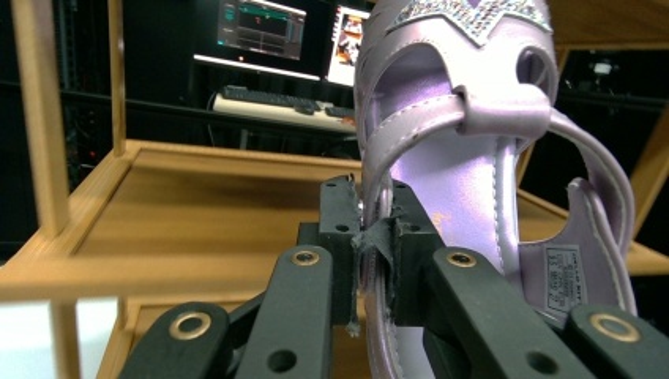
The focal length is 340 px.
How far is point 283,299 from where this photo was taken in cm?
6.1

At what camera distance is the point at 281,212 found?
25.5 centimetres

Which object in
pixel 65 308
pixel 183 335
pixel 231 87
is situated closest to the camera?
pixel 183 335

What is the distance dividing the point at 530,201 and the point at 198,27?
140.5 cm

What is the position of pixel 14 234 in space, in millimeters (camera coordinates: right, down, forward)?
(-1199, 168, 1276)

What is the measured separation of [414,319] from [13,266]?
168 mm

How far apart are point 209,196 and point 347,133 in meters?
0.976

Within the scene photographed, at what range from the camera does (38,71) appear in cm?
14.4

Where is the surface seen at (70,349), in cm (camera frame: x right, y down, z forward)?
(-15.1, 9.1, 19.3)

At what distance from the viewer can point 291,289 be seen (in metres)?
0.064

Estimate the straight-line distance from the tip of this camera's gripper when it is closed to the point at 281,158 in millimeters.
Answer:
267

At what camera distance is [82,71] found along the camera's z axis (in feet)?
5.107

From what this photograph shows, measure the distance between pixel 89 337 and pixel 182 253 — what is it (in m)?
0.252

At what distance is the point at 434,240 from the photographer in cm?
8.0

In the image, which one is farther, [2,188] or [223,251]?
[2,188]

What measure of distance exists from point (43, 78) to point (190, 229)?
0.332 ft

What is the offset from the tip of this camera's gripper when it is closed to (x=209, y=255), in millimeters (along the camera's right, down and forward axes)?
(-77, 28, 71)

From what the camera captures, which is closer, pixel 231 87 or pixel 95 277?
pixel 95 277

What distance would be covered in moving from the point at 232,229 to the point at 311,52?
154.2 centimetres

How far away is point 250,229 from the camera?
0.220 metres

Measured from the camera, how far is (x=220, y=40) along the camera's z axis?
1.422m

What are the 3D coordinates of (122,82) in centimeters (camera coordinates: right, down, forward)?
(-17.1, -8.6, 27.4)

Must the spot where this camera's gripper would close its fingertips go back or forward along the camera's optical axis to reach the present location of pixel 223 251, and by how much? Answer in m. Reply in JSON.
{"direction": "forward", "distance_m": 0.078}

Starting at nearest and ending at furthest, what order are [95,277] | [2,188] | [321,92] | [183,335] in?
[183,335] → [95,277] → [2,188] → [321,92]

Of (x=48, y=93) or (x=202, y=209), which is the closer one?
(x=48, y=93)

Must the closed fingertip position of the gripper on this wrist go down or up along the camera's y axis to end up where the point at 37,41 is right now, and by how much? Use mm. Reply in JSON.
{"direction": "up", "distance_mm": 69}

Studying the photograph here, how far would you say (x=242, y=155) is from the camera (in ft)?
1.165
